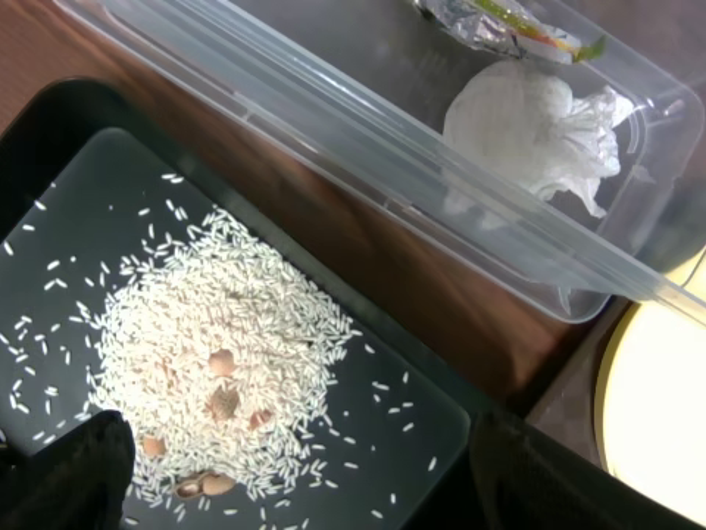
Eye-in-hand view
Q: How much does the wrist need to advance for the fingertips to be even with the snack wrapper located at (512, 22)? Spell it out.
A: Seventeen centimetres
Q: Side of the snack wrapper located at (512, 22) with respect to the end effector: left or right?
A: Right
